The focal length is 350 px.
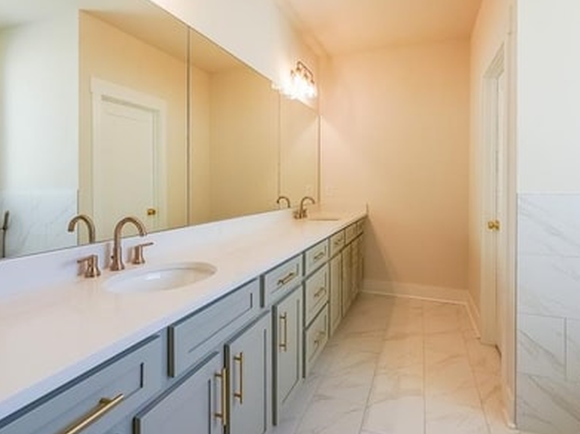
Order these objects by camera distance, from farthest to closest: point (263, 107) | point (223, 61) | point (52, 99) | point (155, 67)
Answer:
point (263, 107) → point (223, 61) → point (155, 67) → point (52, 99)

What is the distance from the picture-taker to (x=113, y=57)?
1363 mm

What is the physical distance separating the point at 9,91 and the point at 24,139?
0.14 m

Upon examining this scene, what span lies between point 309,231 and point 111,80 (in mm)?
1446

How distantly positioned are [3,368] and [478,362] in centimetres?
251

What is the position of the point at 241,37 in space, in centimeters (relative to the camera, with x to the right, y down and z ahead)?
(-31, -116, 218)

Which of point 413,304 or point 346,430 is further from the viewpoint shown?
point 413,304

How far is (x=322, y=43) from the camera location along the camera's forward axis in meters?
3.33

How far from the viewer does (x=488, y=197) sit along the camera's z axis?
257 cm

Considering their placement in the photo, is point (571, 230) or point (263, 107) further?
point (263, 107)

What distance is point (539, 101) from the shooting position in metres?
1.57

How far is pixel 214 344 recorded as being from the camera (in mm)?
1126

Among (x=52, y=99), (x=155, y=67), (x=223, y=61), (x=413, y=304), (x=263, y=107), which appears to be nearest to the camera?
(x=52, y=99)

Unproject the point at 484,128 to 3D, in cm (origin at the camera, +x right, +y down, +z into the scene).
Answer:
(146, -68, 259)

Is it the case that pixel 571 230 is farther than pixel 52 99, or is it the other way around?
pixel 571 230

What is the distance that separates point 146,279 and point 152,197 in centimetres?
40

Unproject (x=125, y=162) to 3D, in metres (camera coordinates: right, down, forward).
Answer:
(-0.69, -0.24, 1.46)

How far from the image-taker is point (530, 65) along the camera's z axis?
61.6 inches

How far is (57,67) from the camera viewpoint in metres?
1.14

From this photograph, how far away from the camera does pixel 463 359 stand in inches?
94.1

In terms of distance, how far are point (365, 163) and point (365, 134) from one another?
0.30 m

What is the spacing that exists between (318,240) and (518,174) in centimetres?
105

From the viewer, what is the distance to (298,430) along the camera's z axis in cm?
175
